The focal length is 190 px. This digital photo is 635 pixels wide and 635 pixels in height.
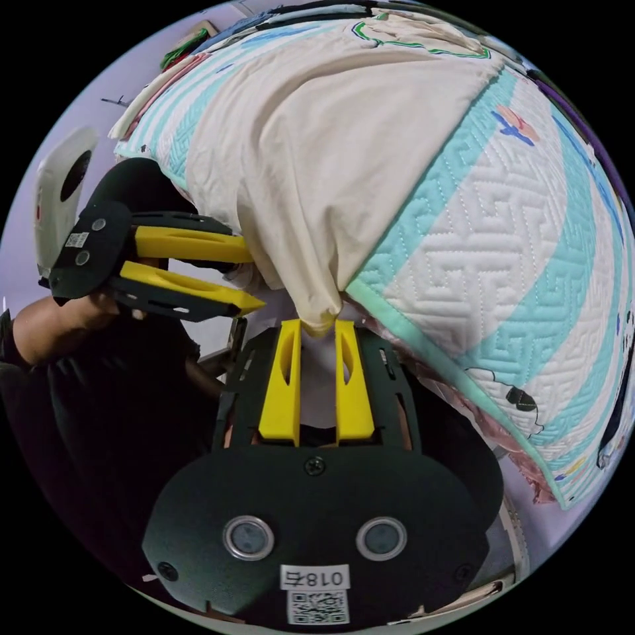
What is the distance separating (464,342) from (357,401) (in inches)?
4.04

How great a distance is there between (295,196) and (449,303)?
13.1cm

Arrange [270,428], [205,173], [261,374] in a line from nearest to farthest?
[270,428] → [261,374] → [205,173]

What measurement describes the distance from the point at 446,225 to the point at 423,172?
1.41 inches

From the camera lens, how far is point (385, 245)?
0.113 metres

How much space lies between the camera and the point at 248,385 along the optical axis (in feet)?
0.249

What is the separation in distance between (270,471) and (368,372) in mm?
57

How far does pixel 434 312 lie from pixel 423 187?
83 millimetres

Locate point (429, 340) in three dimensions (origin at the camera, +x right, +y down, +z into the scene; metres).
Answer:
(0.088, 0.013, 0.130)

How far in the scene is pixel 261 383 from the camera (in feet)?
0.251

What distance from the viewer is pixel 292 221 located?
0.403 ft

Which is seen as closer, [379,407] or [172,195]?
[379,407]

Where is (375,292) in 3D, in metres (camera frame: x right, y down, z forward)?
(0.045, -0.024, 0.138)

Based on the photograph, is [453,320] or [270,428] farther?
[453,320]

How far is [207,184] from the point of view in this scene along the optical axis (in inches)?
6.28

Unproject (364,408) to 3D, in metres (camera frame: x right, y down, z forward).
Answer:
(0.019, 0.033, 0.067)

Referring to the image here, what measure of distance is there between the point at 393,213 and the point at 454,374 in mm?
133

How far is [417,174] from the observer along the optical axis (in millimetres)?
80

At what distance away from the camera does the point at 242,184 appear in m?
0.131

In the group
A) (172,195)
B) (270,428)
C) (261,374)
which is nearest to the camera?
(270,428)

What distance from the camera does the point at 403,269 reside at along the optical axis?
0.114 meters

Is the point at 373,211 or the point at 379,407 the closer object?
the point at 379,407

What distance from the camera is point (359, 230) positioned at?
0.111 meters
